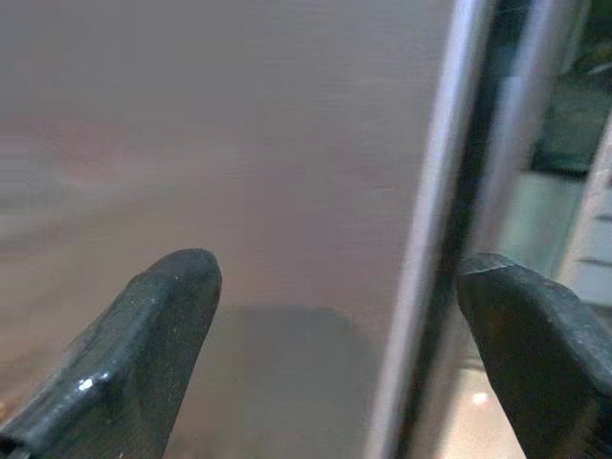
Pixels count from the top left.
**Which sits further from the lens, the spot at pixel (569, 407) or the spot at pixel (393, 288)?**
The spot at pixel (393, 288)

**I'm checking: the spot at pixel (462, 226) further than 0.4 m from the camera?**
No

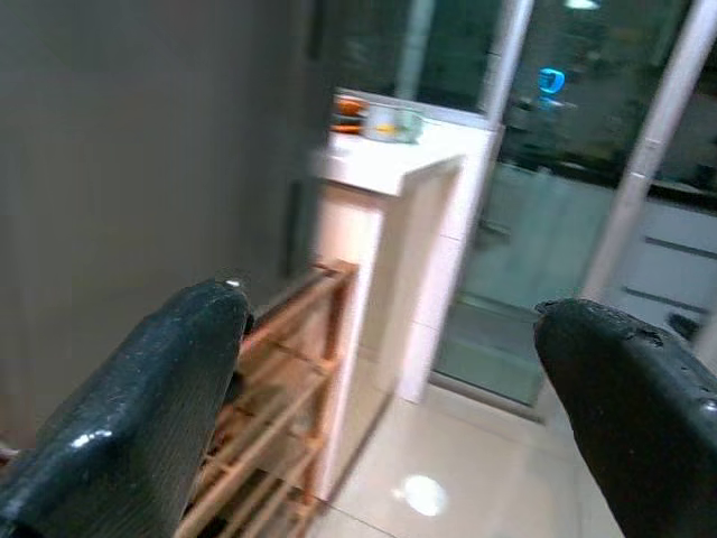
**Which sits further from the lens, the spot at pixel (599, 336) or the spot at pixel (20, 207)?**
The spot at pixel (20, 207)

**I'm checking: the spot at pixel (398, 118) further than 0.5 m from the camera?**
Yes

